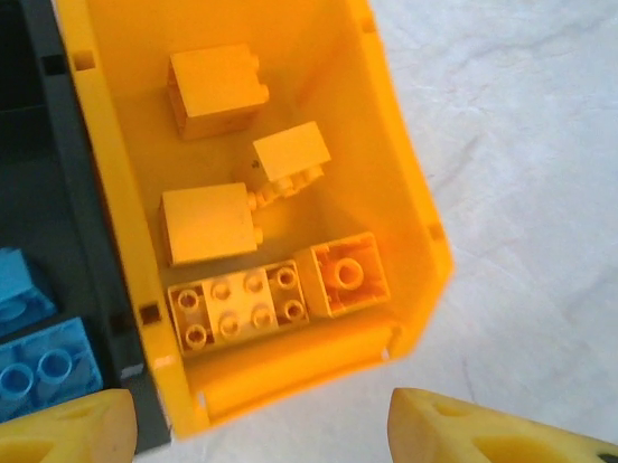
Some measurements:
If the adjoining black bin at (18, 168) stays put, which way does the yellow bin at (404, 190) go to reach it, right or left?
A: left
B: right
A

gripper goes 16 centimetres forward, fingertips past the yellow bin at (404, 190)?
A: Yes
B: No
A

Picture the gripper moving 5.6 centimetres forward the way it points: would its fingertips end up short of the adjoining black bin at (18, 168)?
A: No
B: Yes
B

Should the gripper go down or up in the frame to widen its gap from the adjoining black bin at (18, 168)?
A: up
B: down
B

